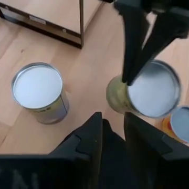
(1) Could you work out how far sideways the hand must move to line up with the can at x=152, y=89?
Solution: right by 2.1 in
